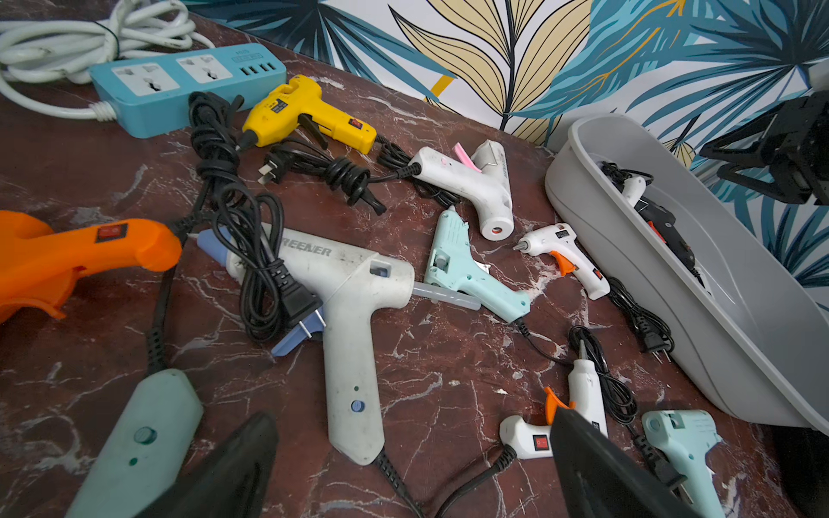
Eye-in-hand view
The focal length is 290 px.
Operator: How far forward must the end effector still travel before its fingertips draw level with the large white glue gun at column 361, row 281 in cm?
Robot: 13.2 centimeters
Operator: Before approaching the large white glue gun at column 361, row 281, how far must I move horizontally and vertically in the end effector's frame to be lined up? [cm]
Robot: Left by 4.1 centimeters, down by 3.0 centimeters
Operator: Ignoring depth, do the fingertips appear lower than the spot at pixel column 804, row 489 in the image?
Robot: No
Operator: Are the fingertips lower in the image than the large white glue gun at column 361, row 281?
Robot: Yes
